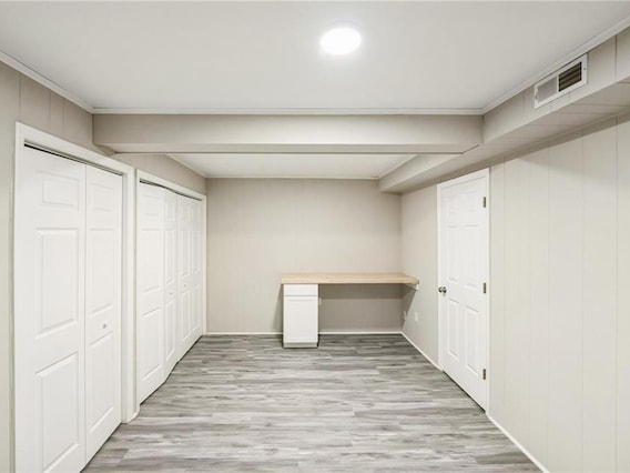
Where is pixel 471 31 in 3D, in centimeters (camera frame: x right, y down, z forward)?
(62, -81, 140)

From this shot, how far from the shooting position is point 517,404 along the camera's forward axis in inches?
100

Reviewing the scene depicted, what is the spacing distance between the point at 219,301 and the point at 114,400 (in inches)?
99.9

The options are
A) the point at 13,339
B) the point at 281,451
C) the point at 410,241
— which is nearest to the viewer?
the point at 13,339

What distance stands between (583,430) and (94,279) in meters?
3.05

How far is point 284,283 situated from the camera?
451 cm

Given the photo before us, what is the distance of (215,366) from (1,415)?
97.5 inches

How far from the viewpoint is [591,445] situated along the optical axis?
1916 millimetres

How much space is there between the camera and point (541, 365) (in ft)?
7.53

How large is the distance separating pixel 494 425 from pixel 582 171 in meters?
2.00

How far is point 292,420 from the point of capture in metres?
2.79

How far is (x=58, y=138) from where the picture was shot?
72.8 inches

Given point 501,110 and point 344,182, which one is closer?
point 501,110

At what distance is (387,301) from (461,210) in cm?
225

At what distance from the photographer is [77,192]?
2.04 metres

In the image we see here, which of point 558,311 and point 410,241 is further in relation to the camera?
point 410,241

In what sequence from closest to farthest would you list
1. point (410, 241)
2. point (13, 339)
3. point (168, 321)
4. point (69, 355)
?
point (13, 339), point (69, 355), point (168, 321), point (410, 241)

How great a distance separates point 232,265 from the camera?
5.07 metres

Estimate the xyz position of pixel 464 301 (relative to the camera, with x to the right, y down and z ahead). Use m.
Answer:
(1.41, 0.61, 3.36)

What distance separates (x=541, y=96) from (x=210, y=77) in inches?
66.0

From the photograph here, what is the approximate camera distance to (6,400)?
1.51 metres

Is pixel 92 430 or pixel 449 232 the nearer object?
pixel 92 430

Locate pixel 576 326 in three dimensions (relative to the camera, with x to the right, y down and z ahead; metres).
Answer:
(1.47, 0.51, 2.03)
